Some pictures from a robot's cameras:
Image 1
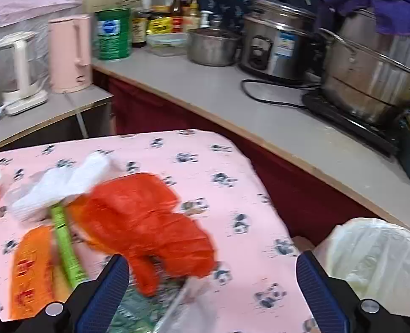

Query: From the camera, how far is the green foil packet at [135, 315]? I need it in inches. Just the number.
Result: 7.7
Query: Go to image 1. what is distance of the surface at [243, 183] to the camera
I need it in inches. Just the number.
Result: 16.2
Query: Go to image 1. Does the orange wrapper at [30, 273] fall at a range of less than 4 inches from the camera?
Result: No
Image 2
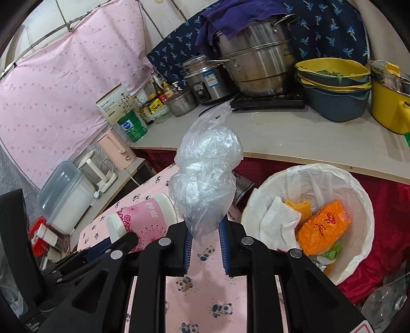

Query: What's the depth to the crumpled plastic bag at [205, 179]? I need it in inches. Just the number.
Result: 4.4
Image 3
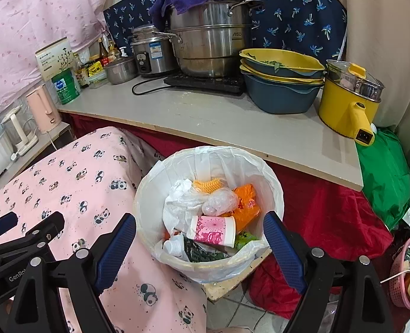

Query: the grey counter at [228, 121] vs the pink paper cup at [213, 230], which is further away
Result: grey counter
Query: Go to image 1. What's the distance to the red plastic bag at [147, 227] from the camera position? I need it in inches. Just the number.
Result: 8.7
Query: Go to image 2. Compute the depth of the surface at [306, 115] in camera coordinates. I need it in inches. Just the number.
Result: 14.9
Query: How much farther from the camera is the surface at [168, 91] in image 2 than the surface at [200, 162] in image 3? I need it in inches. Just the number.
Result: 25.0
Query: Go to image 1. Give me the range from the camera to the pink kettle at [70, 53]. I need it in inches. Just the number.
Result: 25.8
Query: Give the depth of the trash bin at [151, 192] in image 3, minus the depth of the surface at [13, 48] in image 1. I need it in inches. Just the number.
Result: -6.9
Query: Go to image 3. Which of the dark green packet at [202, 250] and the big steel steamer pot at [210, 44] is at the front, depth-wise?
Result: dark green packet
